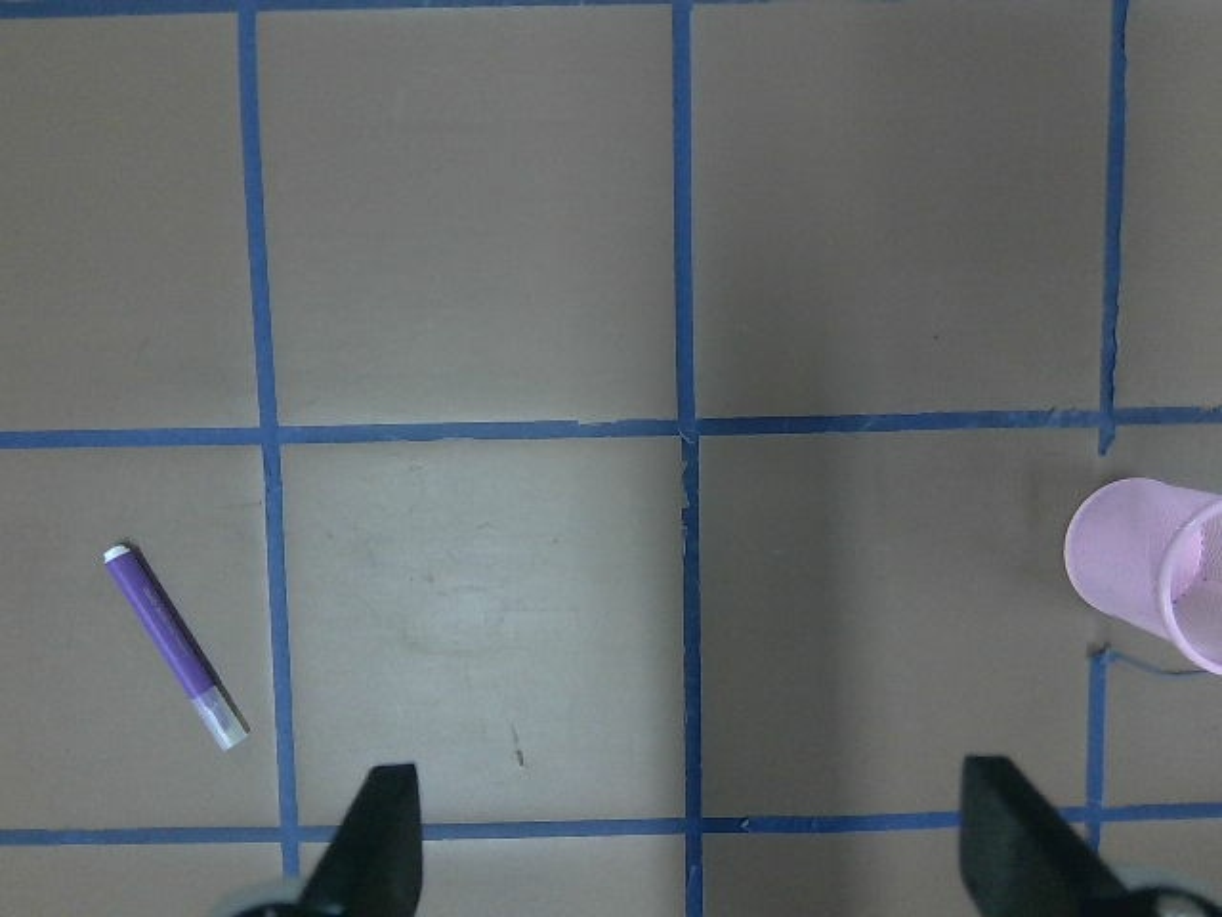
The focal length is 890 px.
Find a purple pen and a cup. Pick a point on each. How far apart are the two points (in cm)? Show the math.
Purple pen: at (174, 644), depth ≈ 51.2 cm
Cup: at (1156, 575), depth ≈ 42.1 cm
Difference across the image ≈ 51.5 cm
Depth difference = 51.2 − 42.1 = 9.1 cm
Total distance = √(difference across the image² + depth difference²) = √(51.5² + 9.1²) = 52.3 cm
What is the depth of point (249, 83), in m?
0.490
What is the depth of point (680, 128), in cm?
49.4
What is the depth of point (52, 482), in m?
0.510
